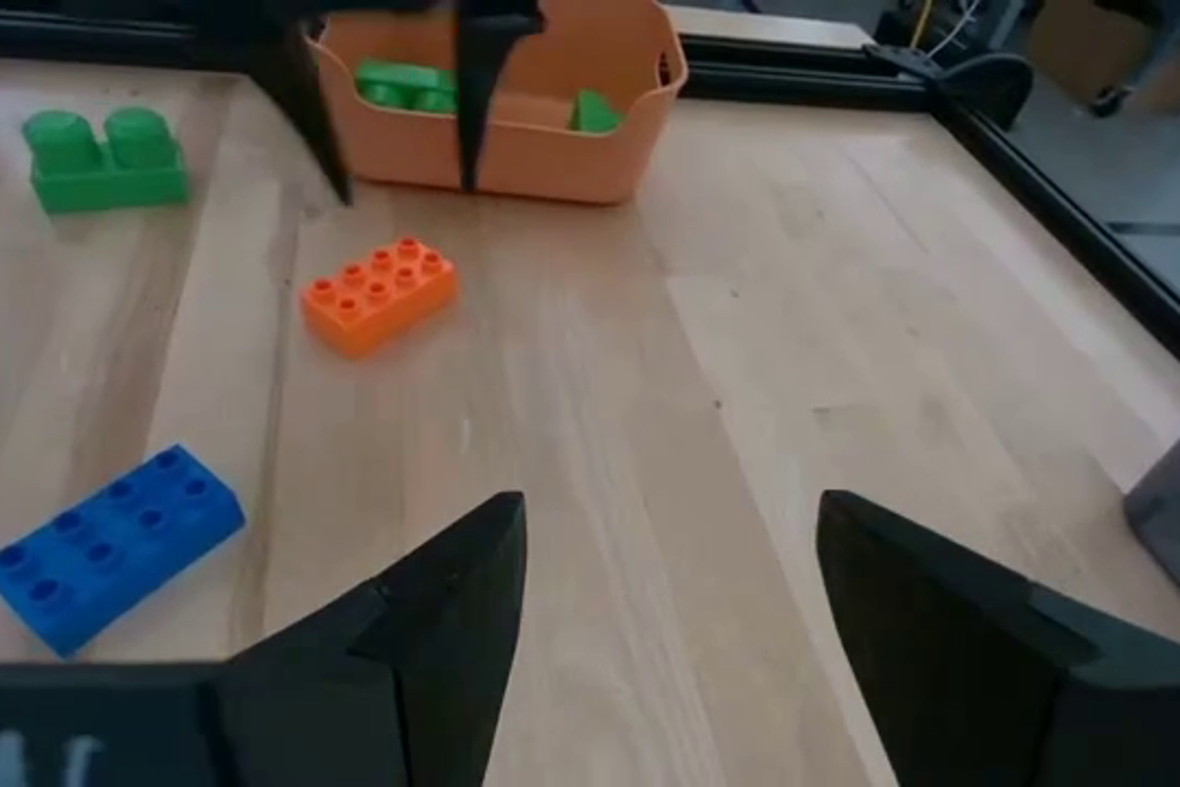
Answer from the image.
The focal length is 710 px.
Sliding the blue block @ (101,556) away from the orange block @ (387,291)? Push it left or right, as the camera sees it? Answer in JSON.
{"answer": "left"}
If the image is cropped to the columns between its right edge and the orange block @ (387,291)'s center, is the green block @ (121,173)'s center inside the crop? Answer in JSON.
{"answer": "no"}
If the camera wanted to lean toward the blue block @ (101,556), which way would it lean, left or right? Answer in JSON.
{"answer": "left"}
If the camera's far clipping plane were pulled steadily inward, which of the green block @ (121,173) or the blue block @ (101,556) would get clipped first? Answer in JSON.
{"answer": "the green block"}
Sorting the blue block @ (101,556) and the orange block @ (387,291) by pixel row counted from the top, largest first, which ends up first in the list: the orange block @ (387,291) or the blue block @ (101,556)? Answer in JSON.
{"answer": "the blue block"}
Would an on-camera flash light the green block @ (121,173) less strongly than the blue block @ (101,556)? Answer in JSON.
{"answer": "yes"}
